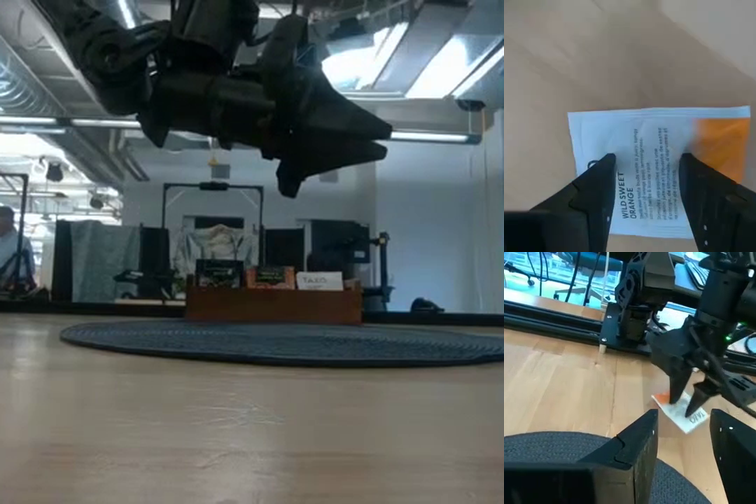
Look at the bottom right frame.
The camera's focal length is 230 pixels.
How deep is the packet at (x=691, y=420) relative to the fingertips, in the gripper's pointing direction?
Answer:
216 mm
lateral offset of the packet at (x=691, y=420) from the gripper fingers?
Answer:
right by 32 mm
For the gripper to line up with the packet at (x=691, y=420), what vertical move in the gripper frame is needed?
Answer:
down by 125 mm
